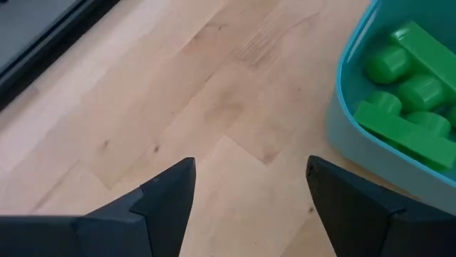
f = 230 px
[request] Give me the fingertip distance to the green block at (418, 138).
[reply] Around 12.0 cm.
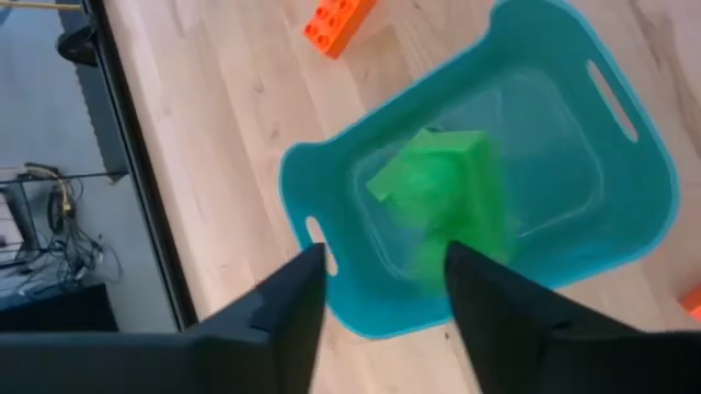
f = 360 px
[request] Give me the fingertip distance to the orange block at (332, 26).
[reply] Around 24.2 cm.
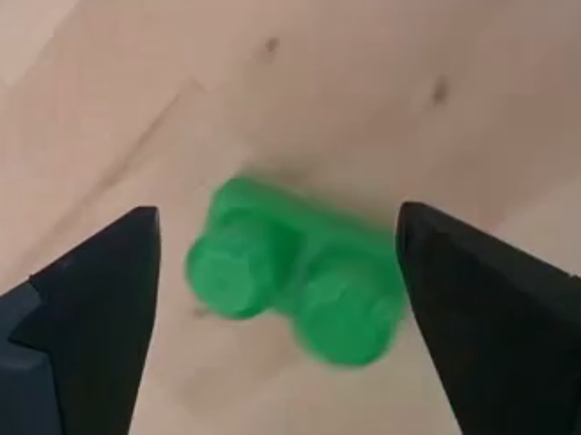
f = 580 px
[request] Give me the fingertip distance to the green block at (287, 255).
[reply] Around 5.3 cm.
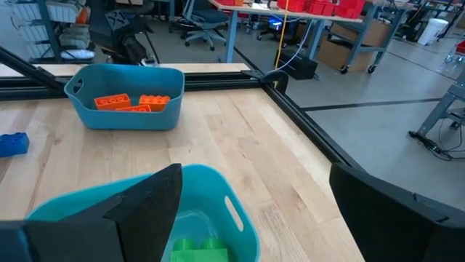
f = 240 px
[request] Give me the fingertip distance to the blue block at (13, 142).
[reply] Around 43.5 cm.
